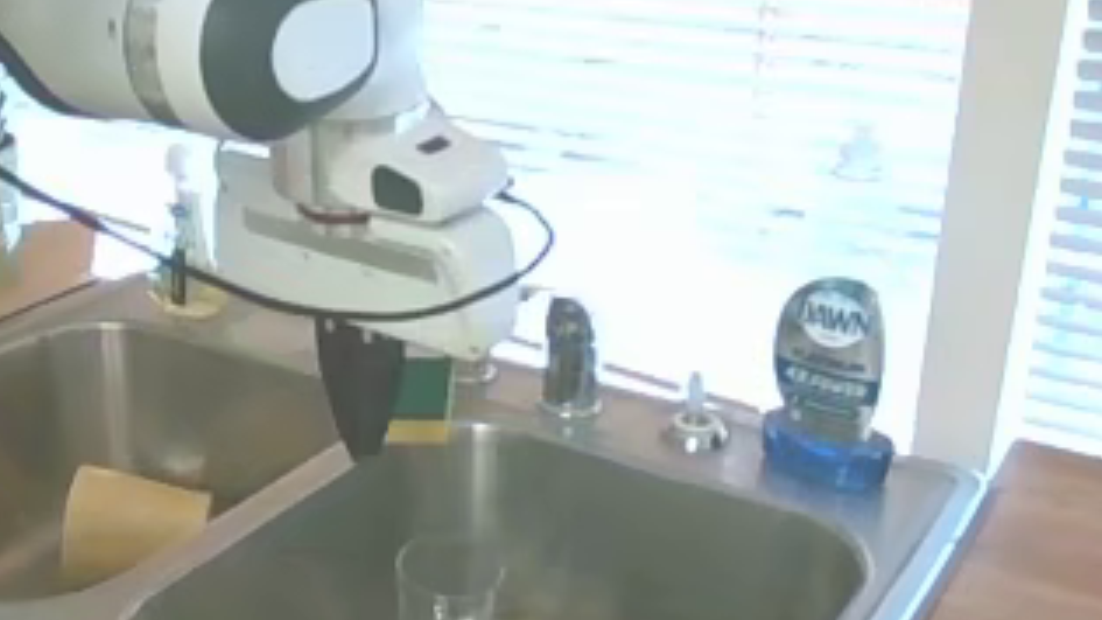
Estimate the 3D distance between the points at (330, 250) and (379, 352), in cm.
6.4
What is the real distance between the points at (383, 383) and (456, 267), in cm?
12.5
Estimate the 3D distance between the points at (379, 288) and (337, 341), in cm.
6.2
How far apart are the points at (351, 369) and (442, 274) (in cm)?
11.3
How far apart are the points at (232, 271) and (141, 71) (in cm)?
21.5
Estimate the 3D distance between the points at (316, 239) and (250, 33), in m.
0.186
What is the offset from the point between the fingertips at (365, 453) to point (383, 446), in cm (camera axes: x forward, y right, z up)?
-0.4, 1.1, 0.4
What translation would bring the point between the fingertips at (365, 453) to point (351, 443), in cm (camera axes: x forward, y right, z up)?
-1.1, -0.8, 0.7
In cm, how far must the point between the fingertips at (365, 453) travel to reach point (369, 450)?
1.6
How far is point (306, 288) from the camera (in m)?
0.783
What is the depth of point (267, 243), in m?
0.789
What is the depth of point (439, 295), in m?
0.718
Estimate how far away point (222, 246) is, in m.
0.816
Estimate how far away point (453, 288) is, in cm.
70.2
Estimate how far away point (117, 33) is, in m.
0.618
